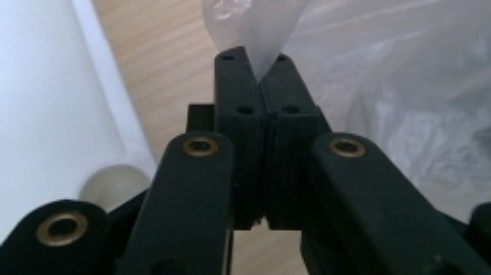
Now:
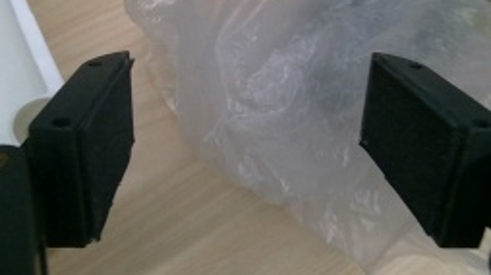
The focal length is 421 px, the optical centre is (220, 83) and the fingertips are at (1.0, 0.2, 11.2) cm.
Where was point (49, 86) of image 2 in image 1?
[127, 144]
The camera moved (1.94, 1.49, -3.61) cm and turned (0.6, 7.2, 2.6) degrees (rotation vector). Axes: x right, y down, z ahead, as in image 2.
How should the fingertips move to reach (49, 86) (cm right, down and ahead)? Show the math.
In image 1: (127, 144)
Lens distortion: small
Without the rotation = (127, 144) rotated by (-0.6, -7.2, -2.6) degrees = (73, 156)
Shift in y = 156 − 86 = 70 px
Pixels from centre = 156 − 83 = 73 px
Depth = (focal length × move down − pixels from centre × move ahead) ÷ shift = (421 × 1.49 − 73 × (-3.61)) ÷ 70 = (627.29 − (-263.53)) ÷ 70 = 890.82 ÷ 70 = 12.7 cm
Right of the camera = (x − centre x) × depth ÷ focal length = (49 − 220) × 12.7 ÷ 421 = -5.2 cm
Down from the camera = (y − centre y) × depth ÷ focal length = (86 − 83) × 12.7 ÷ 421 = 0.1 cm
From the fingertips = (right, down, depth) − fingertips = (-5.2, 0.1, 12.7) − (1.0, 0.2, 11.2) = (-6.2, -0.1, 1.5) cm
Would the fingertips close on that exact spot? no
